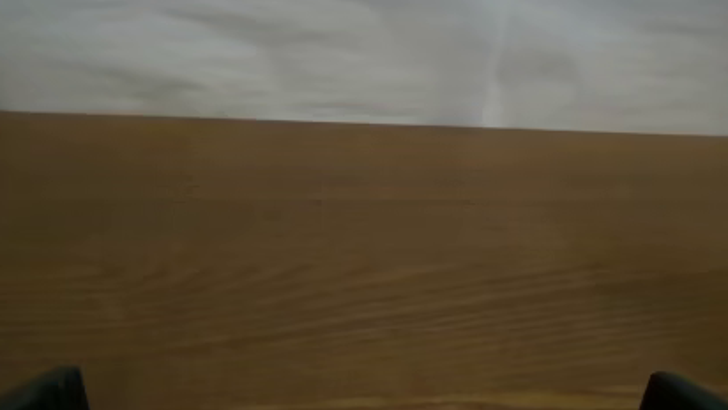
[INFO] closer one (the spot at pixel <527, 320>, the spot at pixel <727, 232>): The spot at pixel <527, 320>.
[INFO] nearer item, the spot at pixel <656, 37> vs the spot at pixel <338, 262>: The spot at pixel <338, 262>.
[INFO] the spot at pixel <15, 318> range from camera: 13.2 inches.
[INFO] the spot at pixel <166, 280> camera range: 15.0 inches.
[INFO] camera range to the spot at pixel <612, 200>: 21.6 inches.
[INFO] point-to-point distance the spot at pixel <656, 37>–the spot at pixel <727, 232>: 9.8 inches.
